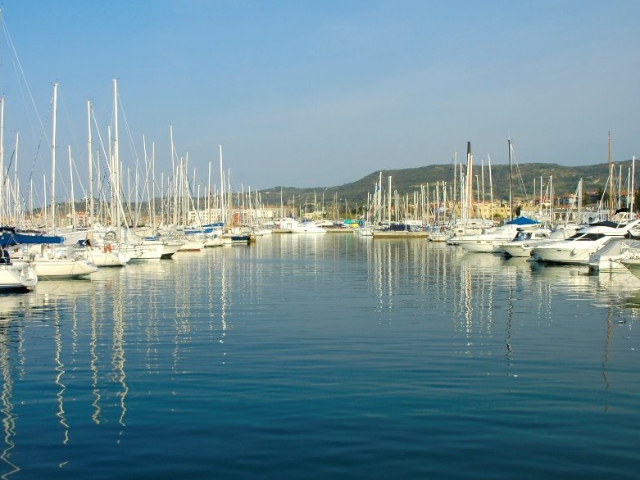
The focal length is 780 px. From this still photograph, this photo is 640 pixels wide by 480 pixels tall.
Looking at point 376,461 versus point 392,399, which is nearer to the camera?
point 376,461

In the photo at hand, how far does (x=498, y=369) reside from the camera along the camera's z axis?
48.0 ft

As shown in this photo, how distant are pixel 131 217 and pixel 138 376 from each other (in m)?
62.1

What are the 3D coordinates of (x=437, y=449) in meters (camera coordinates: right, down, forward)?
(1.42, 2.53, 9.44)

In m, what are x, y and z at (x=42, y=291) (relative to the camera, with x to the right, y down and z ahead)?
(-11.60, 2.14, 32.57)

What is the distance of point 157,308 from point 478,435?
17313 mm

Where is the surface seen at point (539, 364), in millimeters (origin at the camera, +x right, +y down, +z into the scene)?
(4238, 2414, 15125)

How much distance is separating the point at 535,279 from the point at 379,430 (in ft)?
93.3

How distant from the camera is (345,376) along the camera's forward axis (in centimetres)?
1398

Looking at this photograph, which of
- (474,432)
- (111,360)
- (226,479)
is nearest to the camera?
(226,479)

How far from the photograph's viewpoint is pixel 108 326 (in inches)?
833

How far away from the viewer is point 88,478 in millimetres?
8381

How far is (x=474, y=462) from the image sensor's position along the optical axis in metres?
8.94

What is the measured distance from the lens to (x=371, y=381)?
13.5 metres

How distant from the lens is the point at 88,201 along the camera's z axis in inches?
2268

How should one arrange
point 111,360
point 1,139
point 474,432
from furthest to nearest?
point 1,139 → point 111,360 → point 474,432

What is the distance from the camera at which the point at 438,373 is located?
1424 centimetres

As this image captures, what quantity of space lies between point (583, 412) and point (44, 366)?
393 inches

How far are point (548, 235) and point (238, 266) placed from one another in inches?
997

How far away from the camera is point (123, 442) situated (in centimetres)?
977

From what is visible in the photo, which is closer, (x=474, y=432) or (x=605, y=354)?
(x=474, y=432)

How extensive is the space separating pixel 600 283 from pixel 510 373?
22.5 meters

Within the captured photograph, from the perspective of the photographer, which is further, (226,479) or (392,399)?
(392,399)
